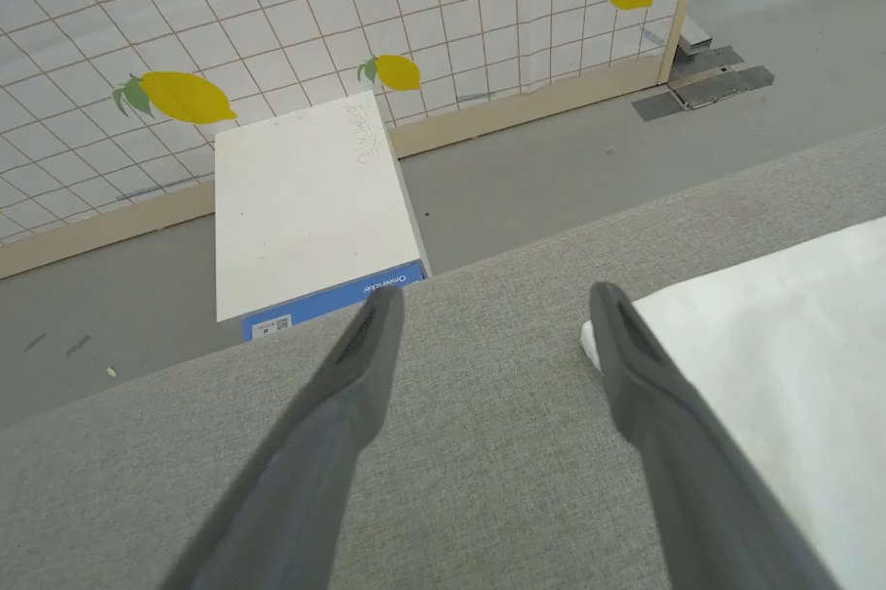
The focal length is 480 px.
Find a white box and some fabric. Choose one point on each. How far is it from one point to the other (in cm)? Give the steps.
White box: pixel (319, 241), depth ≈ 53.5 cm
Fabric: pixel (24, 539), depth ≈ 19.1 cm
Gap across the image ≈ 14.5 cm
Depth gap = 53.5 - 19.1 = 34.4 cm
Distance = √(gap across the image² + depth gap²) = √(14.5² + 34.4²) = 37.3 cm
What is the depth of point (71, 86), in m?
0.528
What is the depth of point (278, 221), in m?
0.556
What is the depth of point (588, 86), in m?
0.773
